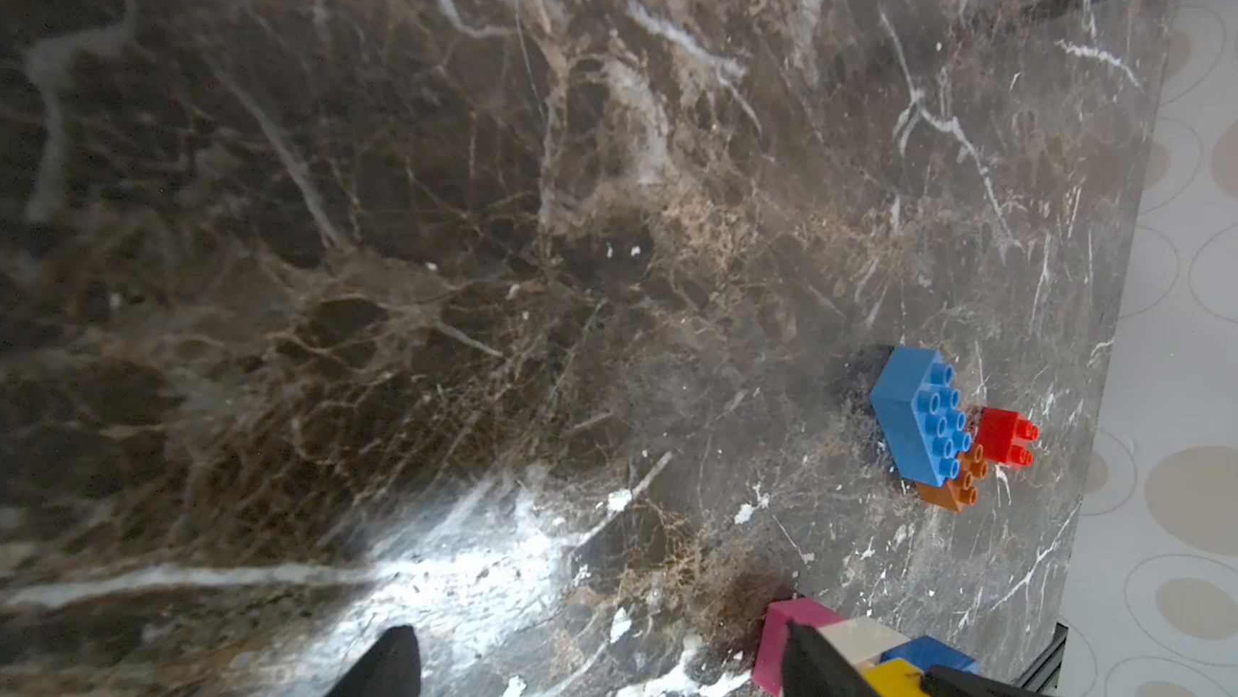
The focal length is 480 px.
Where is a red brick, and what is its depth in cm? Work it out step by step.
Location: (1004, 434)
Edges: (999, 465), (1012, 412)
Size in pixels = sqrt((1012 - 999)^2 + (465 - 412)^2) = 55 px
True size ≈ 3.3 cm
Distance from the camera = focal length * true size / size in pixels = 480 * 3.3 / 55 = 28.8 cm
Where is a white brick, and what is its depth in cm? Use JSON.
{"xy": [863, 631], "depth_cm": 19.3}
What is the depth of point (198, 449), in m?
0.09
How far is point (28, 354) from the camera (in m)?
0.07
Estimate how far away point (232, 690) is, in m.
0.10
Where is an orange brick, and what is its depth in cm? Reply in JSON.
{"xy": [955, 487], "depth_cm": 25.8}
